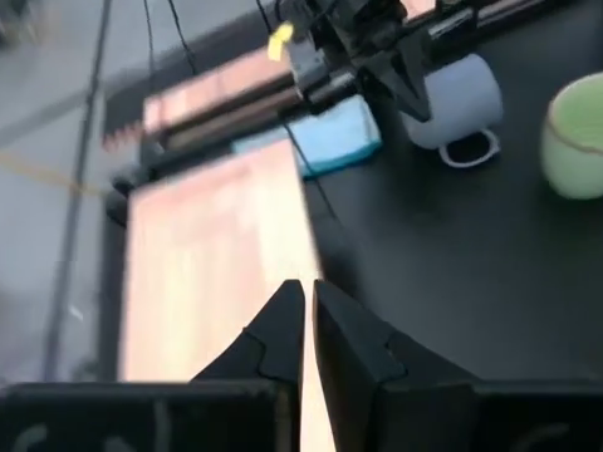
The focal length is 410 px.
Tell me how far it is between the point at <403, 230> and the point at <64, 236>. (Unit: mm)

1961mm.

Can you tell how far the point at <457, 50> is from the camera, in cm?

57.5cm.

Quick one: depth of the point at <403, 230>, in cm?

48.4cm.

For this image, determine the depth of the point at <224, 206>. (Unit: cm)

40.3cm.

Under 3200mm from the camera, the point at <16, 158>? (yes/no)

Yes.

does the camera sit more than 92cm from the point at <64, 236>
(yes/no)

Yes.

